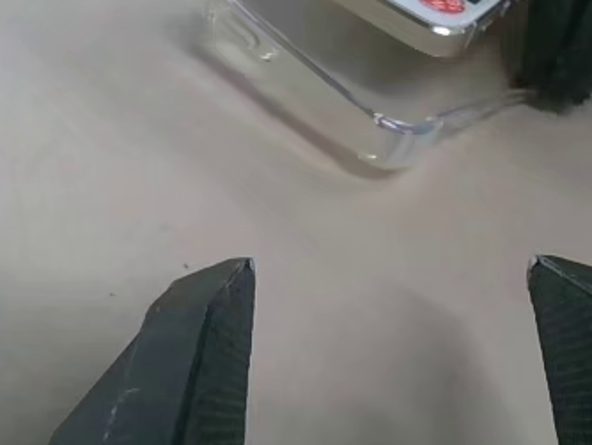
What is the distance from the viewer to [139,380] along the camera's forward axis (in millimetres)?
69

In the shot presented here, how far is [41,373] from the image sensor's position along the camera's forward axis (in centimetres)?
11.1

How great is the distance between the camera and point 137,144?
0.484ft

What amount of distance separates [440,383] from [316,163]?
0.183ft

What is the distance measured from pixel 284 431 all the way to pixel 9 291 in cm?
5.3

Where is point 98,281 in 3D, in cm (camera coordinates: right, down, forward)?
(-3.4, 1.0, 12.4)

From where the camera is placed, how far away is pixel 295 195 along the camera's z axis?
5.63 inches

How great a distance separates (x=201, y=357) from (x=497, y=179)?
9.9 cm

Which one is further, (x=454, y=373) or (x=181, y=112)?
(x=181, y=112)

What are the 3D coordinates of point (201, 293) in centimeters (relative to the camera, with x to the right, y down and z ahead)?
(-1.2, 0.9, 8.9)

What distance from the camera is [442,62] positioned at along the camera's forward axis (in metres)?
0.172

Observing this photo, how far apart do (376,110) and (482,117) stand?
0.026 meters

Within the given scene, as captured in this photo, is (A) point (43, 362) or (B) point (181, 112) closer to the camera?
(A) point (43, 362)

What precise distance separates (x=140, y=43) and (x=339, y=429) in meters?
0.106

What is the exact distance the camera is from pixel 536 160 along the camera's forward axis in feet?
0.512

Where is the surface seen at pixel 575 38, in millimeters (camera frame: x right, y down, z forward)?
(64, -42, 159)

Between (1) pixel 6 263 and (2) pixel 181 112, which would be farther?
(2) pixel 181 112

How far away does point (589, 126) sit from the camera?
165 millimetres

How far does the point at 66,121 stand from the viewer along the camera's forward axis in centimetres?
14.9

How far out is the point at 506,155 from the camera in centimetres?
15.7

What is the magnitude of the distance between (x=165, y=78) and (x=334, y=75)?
1.52 inches
